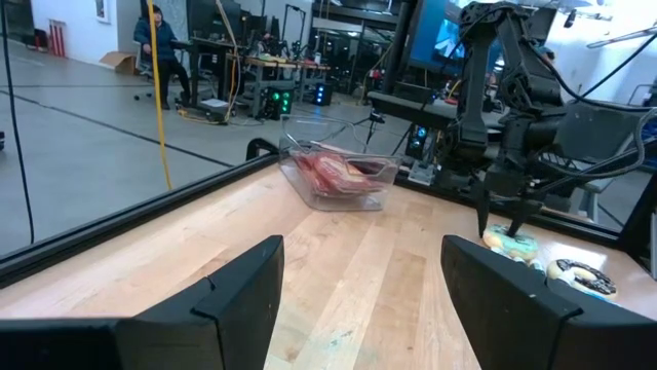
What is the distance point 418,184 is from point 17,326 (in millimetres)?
731

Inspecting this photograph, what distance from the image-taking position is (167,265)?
35.5 centimetres

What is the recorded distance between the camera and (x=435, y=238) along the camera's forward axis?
1.762 feet

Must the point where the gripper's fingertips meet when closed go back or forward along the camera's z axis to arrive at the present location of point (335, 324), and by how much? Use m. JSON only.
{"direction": "forward", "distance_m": 0.214}

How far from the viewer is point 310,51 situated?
508.8cm

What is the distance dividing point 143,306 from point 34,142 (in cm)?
337.7

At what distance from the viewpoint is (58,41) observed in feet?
18.496

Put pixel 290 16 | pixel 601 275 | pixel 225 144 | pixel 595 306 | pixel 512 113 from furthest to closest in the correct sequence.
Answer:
1. pixel 290 16
2. pixel 225 144
3. pixel 512 113
4. pixel 601 275
5. pixel 595 306

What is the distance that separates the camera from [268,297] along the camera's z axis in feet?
0.288

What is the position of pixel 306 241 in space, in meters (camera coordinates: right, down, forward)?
(-0.034, 0.071, 0.456)

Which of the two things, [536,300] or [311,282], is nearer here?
[536,300]

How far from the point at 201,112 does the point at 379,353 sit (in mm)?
4817

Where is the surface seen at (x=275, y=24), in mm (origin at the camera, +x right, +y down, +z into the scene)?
(-797, -2361, 4748)

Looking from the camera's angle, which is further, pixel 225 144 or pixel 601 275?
pixel 225 144

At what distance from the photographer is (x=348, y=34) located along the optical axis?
5028 millimetres

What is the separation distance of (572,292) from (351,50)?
549.3cm

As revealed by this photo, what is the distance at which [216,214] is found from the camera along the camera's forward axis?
18.67 inches

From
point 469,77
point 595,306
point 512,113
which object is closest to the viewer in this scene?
point 595,306

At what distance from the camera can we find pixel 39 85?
167.76 inches

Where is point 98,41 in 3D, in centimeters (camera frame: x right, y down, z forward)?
(-397.7, -251.0, 561.3)

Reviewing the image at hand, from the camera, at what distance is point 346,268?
41.4 centimetres

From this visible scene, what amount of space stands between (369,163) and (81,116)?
4.163 metres

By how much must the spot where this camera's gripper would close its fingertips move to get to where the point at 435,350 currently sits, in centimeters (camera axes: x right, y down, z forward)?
(9.0, 13.6, 20.6)

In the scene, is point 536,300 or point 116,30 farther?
point 116,30

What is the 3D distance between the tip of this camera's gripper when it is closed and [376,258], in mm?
349

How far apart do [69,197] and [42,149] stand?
0.959 m

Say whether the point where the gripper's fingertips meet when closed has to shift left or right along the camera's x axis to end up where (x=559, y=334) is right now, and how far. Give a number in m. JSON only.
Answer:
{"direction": "right", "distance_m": 0.031}
